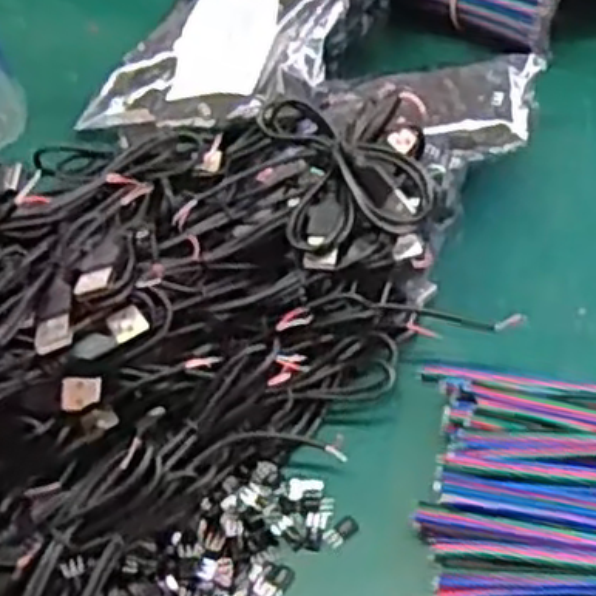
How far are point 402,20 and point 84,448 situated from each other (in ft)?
0.955

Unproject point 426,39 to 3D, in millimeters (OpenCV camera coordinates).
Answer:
(69, -138, 541)

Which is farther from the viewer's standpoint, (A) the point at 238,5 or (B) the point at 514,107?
(A) the point at 238,5

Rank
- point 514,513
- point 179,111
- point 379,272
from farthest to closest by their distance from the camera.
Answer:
point 179,111 > point 379,272 > point 514,513

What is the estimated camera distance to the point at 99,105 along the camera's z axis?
1.720ft

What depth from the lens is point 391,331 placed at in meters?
0.403

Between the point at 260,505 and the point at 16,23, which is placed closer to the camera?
the point at 260,505

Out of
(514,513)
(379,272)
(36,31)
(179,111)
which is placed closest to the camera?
(514,513)

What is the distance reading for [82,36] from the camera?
575mm

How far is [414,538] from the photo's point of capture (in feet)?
1.174

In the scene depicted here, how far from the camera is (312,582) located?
0.356 m

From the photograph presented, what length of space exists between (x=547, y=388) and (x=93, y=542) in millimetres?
166

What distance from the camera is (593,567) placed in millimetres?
340

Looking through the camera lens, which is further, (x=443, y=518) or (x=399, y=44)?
(x=399, y=44)

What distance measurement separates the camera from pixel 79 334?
1.228 feet

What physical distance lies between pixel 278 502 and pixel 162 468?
42mm

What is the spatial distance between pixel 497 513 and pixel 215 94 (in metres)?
0.250

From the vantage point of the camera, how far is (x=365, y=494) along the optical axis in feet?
1.223

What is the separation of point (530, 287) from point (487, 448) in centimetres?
8.2

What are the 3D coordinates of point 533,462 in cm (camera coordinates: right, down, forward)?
(8.0, 5.5, 35.5)

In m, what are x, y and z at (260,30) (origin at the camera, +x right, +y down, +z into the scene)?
(-0.019, -0.132, 0.502)

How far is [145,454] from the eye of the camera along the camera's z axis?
36.7 cm

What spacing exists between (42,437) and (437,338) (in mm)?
150
